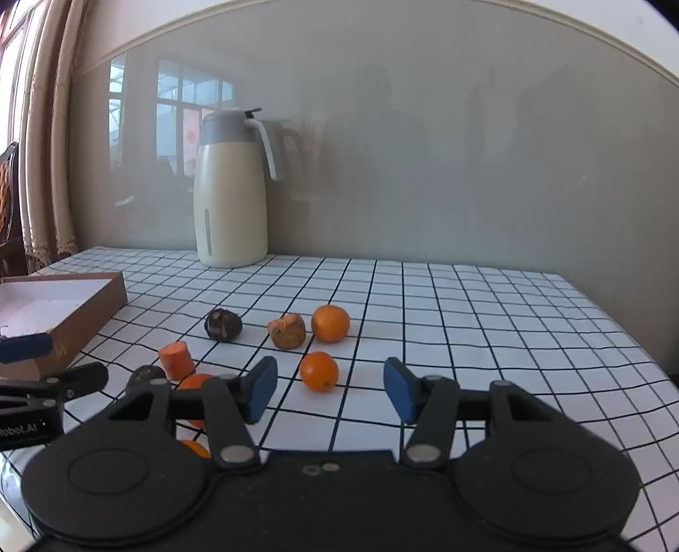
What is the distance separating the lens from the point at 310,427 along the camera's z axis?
0.210 meters

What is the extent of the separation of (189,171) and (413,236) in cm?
48.1

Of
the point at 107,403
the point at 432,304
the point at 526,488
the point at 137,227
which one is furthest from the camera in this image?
the point at 137,227

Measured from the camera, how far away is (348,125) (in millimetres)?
511

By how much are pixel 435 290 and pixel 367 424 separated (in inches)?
10.94

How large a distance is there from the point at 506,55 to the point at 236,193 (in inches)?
22.02

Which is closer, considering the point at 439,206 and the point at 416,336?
the point at 416,336

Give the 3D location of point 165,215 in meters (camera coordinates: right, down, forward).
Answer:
(-0.384, -0.166, 0.640)

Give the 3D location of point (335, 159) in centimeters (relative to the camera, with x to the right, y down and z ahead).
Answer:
(0.6, -23.1, 53.8)

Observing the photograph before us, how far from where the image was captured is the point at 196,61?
0.504 meters

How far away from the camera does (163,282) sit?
18.34 inches

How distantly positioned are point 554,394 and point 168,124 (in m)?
0.802

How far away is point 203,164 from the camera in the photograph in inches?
18.55

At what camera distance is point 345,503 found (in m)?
0.044

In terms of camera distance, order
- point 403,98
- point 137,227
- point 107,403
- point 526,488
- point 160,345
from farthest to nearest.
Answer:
point 137,227 → point 403,98 → point 160,345 → point 107,403 → point 526,488

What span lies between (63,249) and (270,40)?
0.772 meters

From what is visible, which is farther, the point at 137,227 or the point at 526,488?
the point at 137,227

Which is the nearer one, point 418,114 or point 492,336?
point 492,336

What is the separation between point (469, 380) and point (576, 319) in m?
0.243

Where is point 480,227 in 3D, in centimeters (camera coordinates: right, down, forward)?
(27.1, -11.1, 52.9)

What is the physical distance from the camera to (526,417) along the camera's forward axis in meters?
0.070

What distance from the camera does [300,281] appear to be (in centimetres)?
47.2

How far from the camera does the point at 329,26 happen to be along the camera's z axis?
1.453ft
